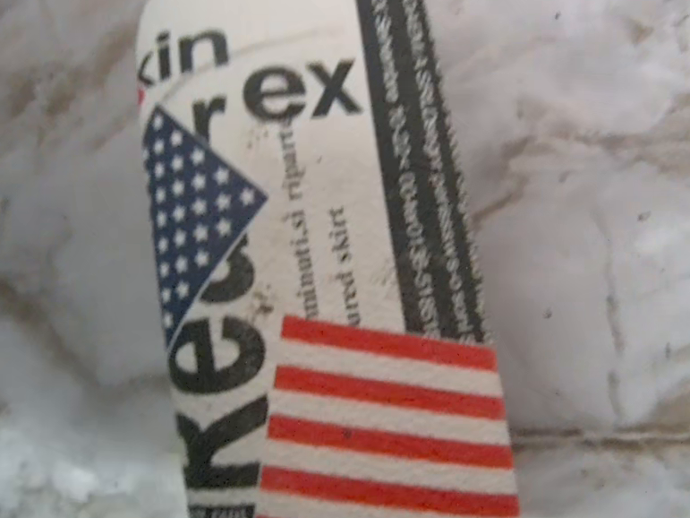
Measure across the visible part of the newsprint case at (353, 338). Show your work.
Actual size ≈ 5.9 cm
Edge pixels: (166, 366), (483, 319)
Size in pixels = √((483 - 166)² + (366 - 319)²) = 320 px
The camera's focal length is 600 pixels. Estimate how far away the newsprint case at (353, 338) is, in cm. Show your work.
Depth = focal length · actual size / size in pixels = 600 · 5.9 / 320 = 11.1 cm
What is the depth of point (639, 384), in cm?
13.0
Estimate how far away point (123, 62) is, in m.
0.150
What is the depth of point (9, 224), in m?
0.151
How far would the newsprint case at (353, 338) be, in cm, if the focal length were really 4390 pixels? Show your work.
Depth = focal length · actual size / size in pixels = 4390 · 5.9 / 320 = 80.9 cm
